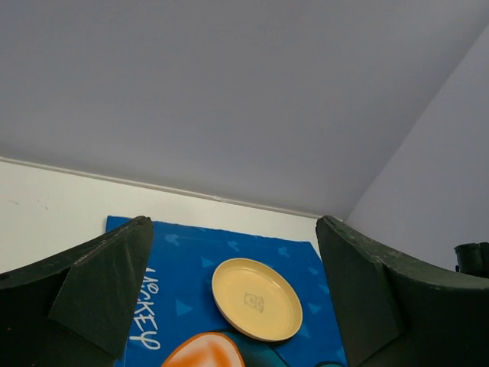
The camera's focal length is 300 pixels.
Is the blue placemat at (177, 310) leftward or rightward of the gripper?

Left

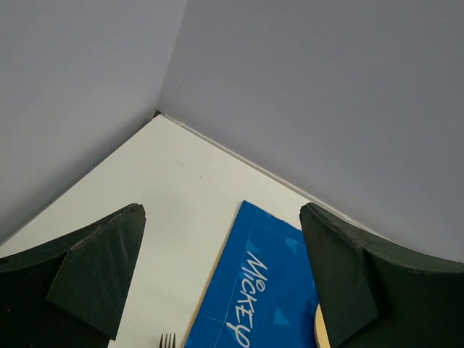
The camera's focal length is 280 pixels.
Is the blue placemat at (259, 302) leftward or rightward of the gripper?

Right

